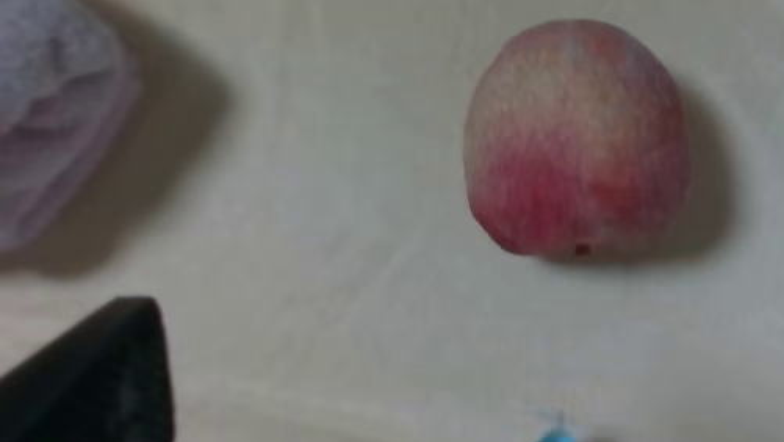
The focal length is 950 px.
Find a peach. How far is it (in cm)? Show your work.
Position in the image: (575, 146)
Opposite edges: (565, 20), (583, 253)
Span in the image = √((583 − 565)² + (253 − 20)²) = 234 px
Physical span ≈ 6.6 cm
Depth = focal length × physical span ÷ span in the image = 950 × 6.6 ÷ 234 = 26.8 cm
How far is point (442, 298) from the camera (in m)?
0.307
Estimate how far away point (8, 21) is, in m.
0.261
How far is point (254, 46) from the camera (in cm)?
32.4
